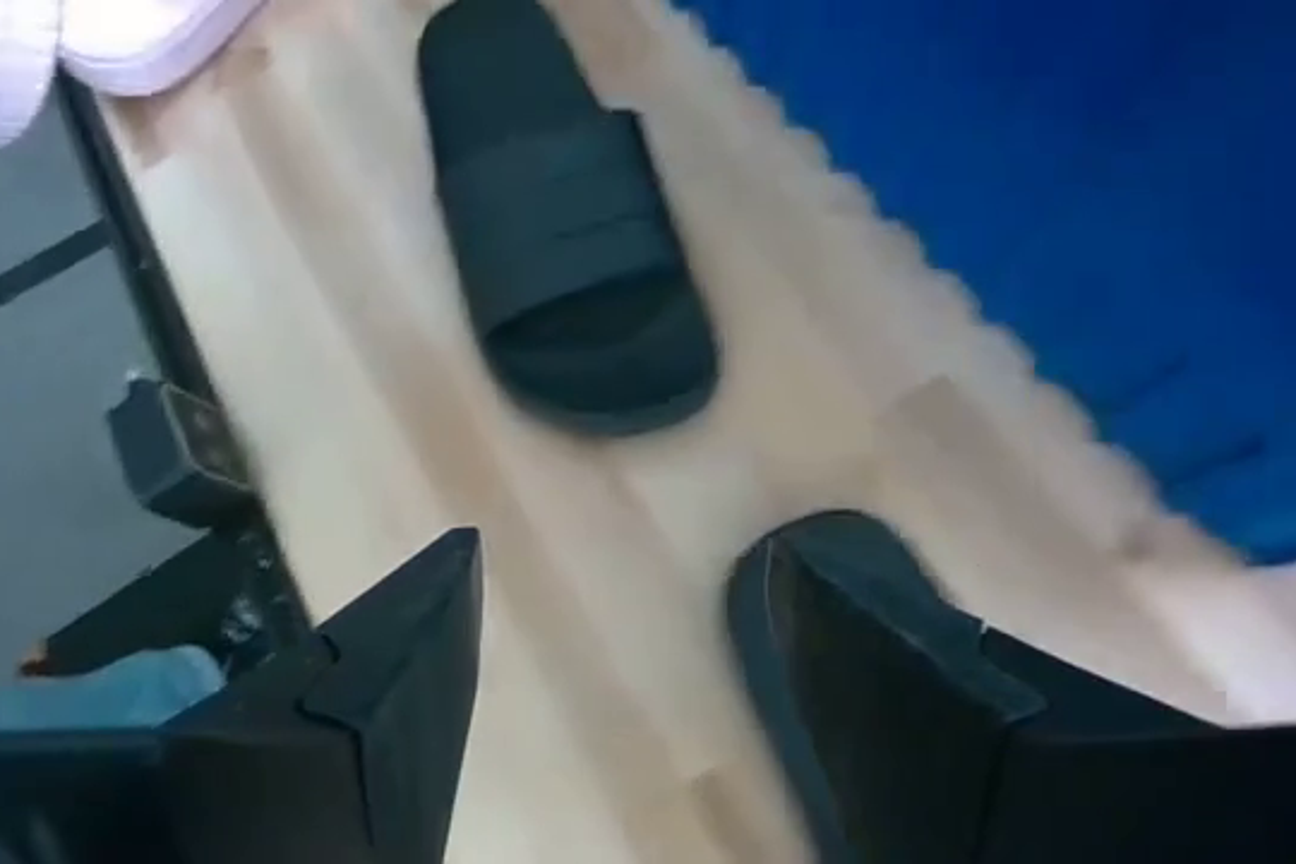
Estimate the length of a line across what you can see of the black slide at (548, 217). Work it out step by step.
Real size ~ 8.4 cm
Edge pixels: (455, 250), (659, 180)
Size in pixels = sqrt((659 - 455)**2 + (250 - 180)**2) = 216 px
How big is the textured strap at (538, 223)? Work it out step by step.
Real size ~ 8.2 cm
Edge pixels: (457, 251), (657, 183)
Size in pixels = sqrt((657 - 457)**2 + (251 - 183)**2) = 211 px
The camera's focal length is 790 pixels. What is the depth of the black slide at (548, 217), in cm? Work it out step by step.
Depth = focal length * real size / size in pixels = 790 * 8.4 / 216 = 30.7 cm
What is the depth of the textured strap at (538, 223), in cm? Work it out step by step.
Depth = focal length * real size / size in pixels = 790 * 8.2 / 211 = 30.7 cm
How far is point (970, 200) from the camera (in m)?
0.29
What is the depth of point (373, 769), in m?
0.06
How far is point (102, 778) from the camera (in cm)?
3.5
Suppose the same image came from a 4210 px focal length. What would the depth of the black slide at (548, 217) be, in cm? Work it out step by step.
Depth = focal length * real size / size in pixels = 4210 * 8.4 / 216 = 163.7 cm
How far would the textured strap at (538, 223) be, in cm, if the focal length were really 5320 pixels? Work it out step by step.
Depth = focal length * real size / size in pixels = 5320 * 8.2 / 211 = 206.7 cm
